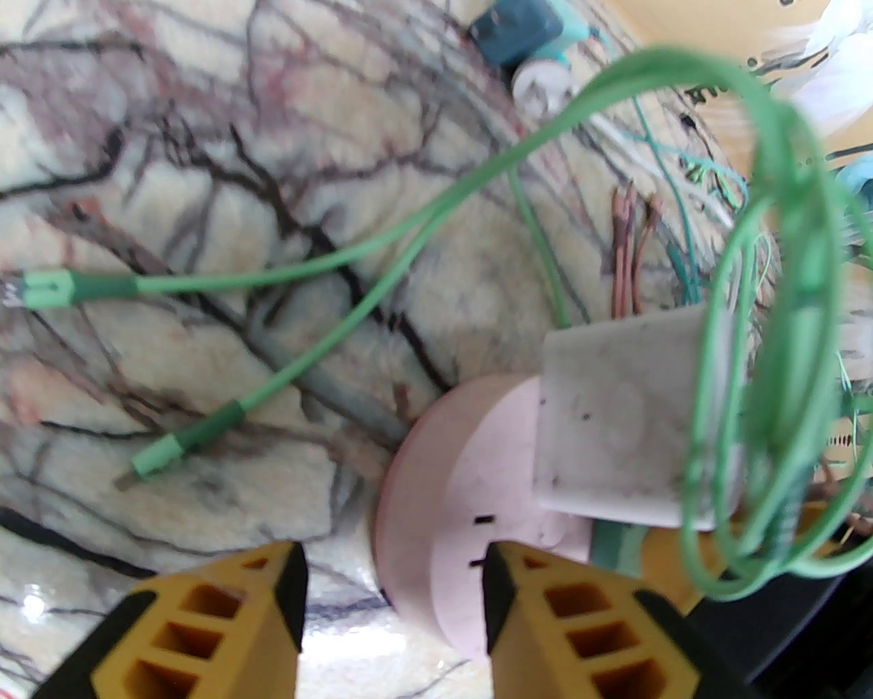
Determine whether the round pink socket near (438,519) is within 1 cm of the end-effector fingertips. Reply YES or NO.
NO.
